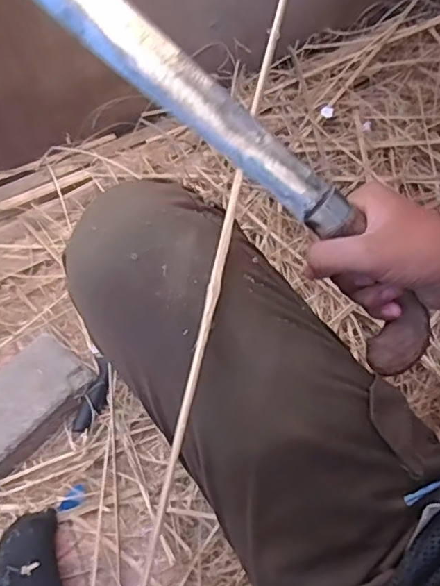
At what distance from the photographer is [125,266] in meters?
0.338

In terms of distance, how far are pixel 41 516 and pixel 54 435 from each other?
110mm

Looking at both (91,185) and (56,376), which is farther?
(91,185)

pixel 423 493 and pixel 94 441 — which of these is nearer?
pixel 423 493

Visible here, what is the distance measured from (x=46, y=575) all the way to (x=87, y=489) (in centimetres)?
11.0

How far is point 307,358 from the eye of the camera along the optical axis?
35.0cm

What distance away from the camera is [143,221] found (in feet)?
1.144

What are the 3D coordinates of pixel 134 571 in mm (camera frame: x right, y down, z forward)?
(-110, 361, 703)

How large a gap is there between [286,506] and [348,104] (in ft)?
2.406

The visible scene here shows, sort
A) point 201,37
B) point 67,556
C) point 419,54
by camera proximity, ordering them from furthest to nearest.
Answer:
point 419,54 → point 201,37 → point 67,556

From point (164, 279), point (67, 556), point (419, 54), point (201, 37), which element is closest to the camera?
point (164, 279)

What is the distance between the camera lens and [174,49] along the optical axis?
0.338 meters

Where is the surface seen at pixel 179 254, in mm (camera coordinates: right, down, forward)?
(-25, -24, 340)

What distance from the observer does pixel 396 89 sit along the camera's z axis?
92.5cm

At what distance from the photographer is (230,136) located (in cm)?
35.6

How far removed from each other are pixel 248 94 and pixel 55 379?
0.557m

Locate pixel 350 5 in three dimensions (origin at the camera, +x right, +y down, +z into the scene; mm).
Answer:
(222, -485, 928)

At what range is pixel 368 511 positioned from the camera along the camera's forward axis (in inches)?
13.37

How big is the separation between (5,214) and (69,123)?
18.0 cm

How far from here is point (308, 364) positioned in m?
0.348

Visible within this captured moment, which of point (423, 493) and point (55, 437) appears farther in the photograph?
point (55, 437)

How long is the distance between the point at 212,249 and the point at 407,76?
754mm

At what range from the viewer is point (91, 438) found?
75.2cm
